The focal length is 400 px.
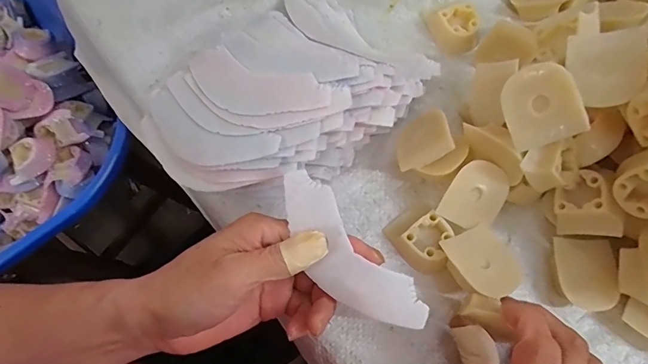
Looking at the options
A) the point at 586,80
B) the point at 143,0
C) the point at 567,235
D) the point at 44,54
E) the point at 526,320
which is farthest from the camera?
the point at 44,54

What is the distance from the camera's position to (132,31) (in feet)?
1.05

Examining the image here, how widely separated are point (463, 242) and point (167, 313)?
0.18 meters

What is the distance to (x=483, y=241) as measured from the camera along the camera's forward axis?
25.9 centimetres

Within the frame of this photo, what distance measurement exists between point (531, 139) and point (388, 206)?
0.10 meters

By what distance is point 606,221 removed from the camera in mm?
247

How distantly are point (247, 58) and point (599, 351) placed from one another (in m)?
0.30

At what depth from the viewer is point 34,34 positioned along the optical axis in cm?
45.2

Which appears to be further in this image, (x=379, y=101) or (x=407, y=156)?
(x=407, y=156)

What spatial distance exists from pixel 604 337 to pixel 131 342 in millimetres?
298

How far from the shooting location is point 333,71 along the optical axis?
0.25 meters

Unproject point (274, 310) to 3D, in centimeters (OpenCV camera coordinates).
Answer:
(-3.1, 8.2, 25.4)

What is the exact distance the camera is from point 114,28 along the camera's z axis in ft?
1.06

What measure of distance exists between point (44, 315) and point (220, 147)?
5.27 inches

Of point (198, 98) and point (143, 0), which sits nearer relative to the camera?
point (198, 98)

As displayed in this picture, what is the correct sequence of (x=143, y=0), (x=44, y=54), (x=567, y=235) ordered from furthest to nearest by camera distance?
(x=44, y=54)
(x=143, y=0)
(x=567, y=235)

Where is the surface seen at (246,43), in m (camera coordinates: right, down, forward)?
(-0.053, -0.095, 0.272)

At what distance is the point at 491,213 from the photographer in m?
0.27

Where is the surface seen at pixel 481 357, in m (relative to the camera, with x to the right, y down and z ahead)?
(0.090, 0.101, 0.228)

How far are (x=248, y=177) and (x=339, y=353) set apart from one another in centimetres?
12.9

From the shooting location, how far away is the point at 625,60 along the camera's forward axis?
0.758 ft

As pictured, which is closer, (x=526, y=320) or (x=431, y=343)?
(x=526, y=320)

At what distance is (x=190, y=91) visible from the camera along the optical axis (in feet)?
0.88
